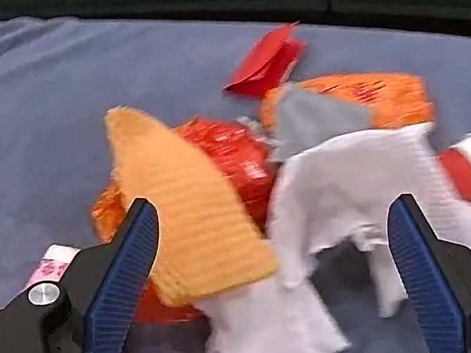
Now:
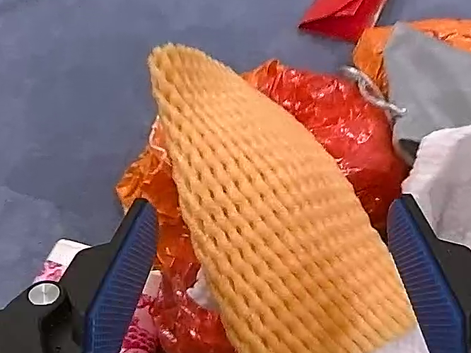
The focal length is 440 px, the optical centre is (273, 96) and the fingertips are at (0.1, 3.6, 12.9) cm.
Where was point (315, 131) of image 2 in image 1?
[217, 162]
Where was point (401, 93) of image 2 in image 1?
[283, 131]
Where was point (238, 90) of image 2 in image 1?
[165, 137]
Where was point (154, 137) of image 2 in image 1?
[114, 174]
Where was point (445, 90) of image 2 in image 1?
[320, 128]
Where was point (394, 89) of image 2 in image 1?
[278, 129]
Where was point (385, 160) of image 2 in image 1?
[264, 177]
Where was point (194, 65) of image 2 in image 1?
[135, 121]
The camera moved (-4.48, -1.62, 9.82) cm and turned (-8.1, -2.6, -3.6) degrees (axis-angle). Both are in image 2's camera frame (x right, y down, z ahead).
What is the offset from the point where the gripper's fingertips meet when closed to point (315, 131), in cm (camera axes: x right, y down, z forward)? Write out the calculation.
Same point in image 1: (217, 162)
Lens distortion: small
Corrected for the turn = (217, 162) rotated by (8.1, 2.6, 3.6) degrees = (236, 96)
Parallax in x = 236 − 315 = -79 px
Pixels from centre = 236 − 273 = -37 px
Depth = (focal length × move right − pixels from centre × move ahead) / parallax = (440 × (-4.48) − (-37) × 9.82) / (-79) = (-1971.2 − (-363.34)) / (-79) = -1607.86 / (-79) = 20.4 cm
Right of the camera = (x − centre x) × depth / focal length = (315 − 273) × 20.4 / 440 = 1.9 cm
Down from the camera = (y − centre y) × depth / focal length = (131 − 96) × 20.4 / 440 = 1.6 cm
From the fingertips = (right, down, depth) − fingertips = (1.9, 1.6, 20.4) − (0.1, 3.6, 12.9) = (1.8, -2.0, 7.5) cm
Is that point where the fingertips would close? no
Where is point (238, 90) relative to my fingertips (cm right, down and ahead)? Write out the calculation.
Same point in image 1: (165, 137)
Lens distortion: too large to triangulate
Estimated depth ≈ 17.3 cm
Right of the camera = (x − centre x) × depth / focal length = (238 − 273) × 17.3 / 440 = -1.4 cm
Down from the camera = (y − centre y) × depth / focal length = (90 − 96) × 17.3 / 440 = -0.2 cm
From the fingertips = (right, down, depth) − fingertips = (-1.4, -0.2, 17.3) − (0.1, 3.6, 12.9) = (-1.5, -3.8, 4.4) cm
Is that point where the fingertips would close? no
